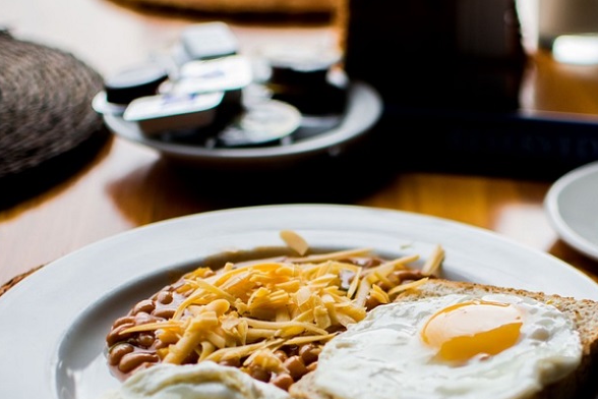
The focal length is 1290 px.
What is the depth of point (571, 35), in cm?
89.3
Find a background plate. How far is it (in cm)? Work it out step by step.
Pixel: (268, 155)
Edges: (112, 130), (378, 118)
Span in the image = √((378 − 112)² + (130 − 118)²) = 266 px
True span ≈ 14.0 cm
Distance from the camera = focal length × true span / span in the image = 1290 × 14.0 / 266 = 67.9 cm
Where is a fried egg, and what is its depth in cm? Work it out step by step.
Pixel: (447, 360)
Edges: (313, 381), (580, 340)
Span in the image = √((580 − 313)² + (381 − 340)²) = 270 px
True span ≈ 10.4 cm
Distance from the camera = focal length × true span / span in the image = 1290 × 10.4 / 270 = 49.7 cm
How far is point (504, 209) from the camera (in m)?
0.701
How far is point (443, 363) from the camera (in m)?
0.499
